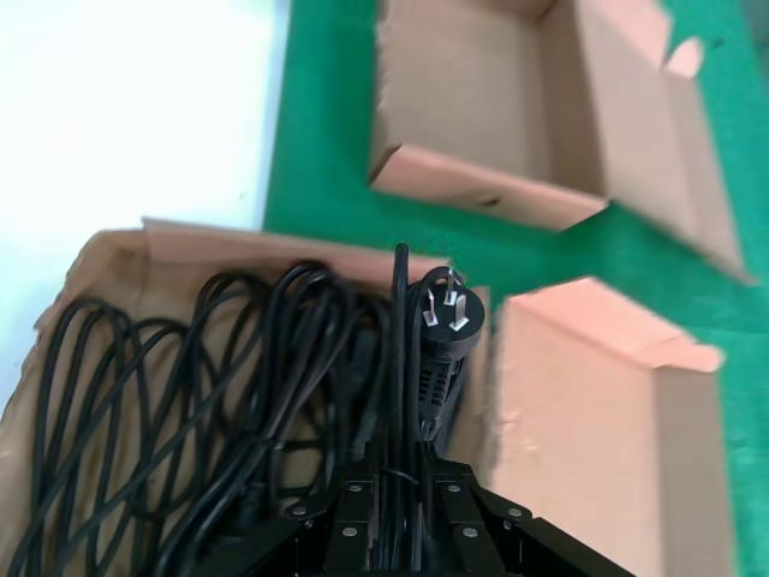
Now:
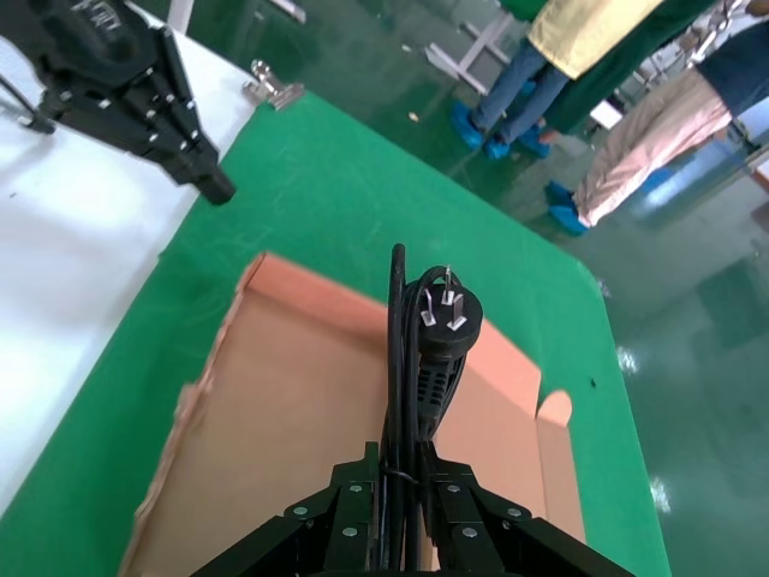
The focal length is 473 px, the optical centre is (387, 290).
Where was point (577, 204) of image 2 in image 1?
out of view
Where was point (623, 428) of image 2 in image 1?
[749, 80]
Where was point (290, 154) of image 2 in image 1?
out of view
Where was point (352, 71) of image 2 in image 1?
out of view
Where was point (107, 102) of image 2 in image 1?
out of view
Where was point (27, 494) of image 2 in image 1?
[280, 126]
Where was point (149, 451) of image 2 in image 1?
[352, 97]
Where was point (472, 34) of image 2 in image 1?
out of view
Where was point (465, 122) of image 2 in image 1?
out of view
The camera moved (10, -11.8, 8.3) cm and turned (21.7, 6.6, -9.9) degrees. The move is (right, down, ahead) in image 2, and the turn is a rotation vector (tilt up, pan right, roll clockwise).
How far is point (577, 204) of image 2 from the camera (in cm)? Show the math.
Same point in image 1: out of view, so can't triangulate
Estimated depth ≈ 245.7 cm
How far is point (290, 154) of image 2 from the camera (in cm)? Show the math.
Same point in image 1: out of view, so can't triangulate
Estimated depth ≈ 53.9 cm
